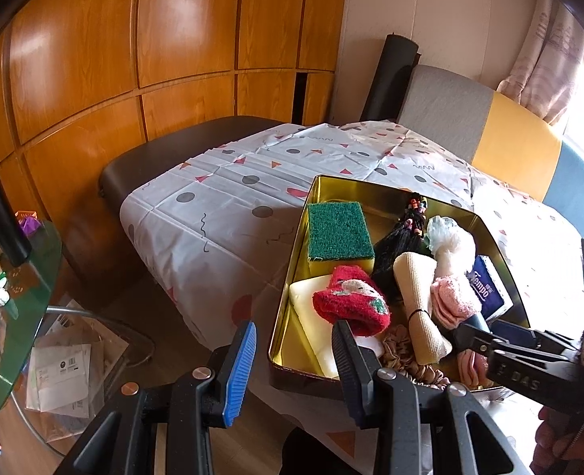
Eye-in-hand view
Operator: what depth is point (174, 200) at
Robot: Approx. 366 mm.
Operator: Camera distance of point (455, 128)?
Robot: Approx. 798 mm.
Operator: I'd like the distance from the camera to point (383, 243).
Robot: Approx. 271 mm.
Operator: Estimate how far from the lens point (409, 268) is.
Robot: Approx. 206 mm.
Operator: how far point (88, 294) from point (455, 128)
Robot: Approx. 1557 mm.
